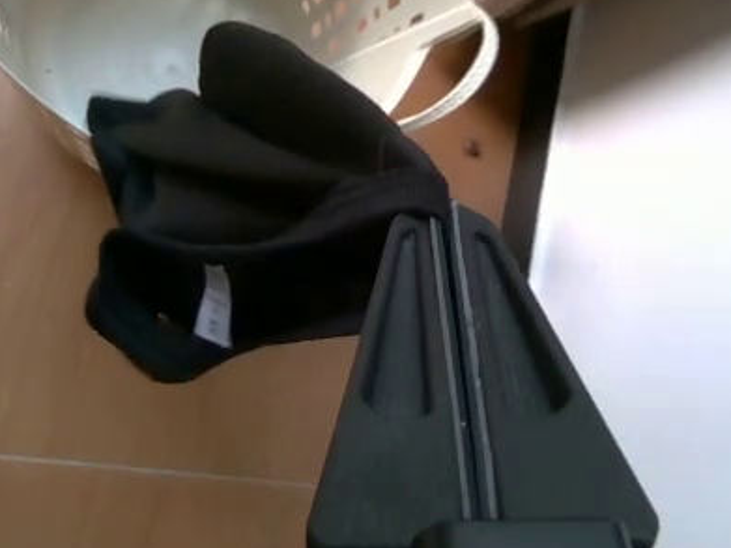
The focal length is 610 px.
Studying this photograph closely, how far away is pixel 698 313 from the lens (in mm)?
619

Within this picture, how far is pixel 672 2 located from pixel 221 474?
0.793 meters

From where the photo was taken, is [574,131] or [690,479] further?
[574,131]

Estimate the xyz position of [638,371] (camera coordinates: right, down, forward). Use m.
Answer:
(0.309, 0.110, 0.671)

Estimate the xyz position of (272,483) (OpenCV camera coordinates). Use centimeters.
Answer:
(-10.5, 23.7, 70.2)

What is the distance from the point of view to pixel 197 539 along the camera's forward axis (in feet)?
2.164

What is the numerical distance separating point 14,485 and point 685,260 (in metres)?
0.722

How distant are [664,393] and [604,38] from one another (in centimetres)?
51.7

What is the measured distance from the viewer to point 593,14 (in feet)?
2.898

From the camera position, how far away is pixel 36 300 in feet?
2.099

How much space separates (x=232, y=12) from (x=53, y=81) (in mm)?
223

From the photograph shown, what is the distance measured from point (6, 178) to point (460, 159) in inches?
22.07

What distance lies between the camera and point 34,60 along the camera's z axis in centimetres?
59.4

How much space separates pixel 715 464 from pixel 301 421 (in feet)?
1.443

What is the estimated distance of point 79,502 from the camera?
622 millimetres

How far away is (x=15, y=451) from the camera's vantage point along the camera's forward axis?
0.606 m

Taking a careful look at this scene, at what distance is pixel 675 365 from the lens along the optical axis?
63.0 centimetres

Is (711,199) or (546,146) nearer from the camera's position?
(711,199)

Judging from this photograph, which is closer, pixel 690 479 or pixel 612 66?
pixel 690 479

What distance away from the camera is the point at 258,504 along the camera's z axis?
695 mm

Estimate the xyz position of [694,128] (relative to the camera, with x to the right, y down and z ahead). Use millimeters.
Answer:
(379, -168, 670)
